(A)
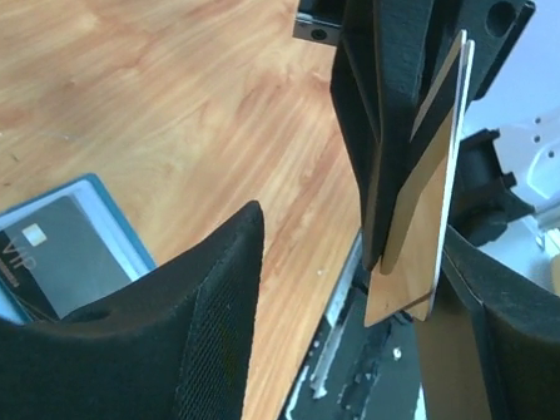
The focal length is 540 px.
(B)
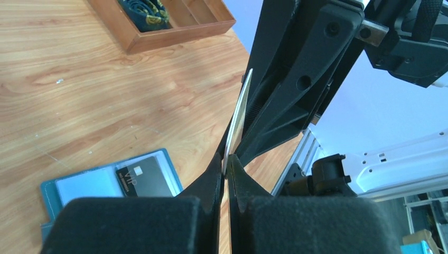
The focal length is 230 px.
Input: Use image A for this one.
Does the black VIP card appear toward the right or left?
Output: left
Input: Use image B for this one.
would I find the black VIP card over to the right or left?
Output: left
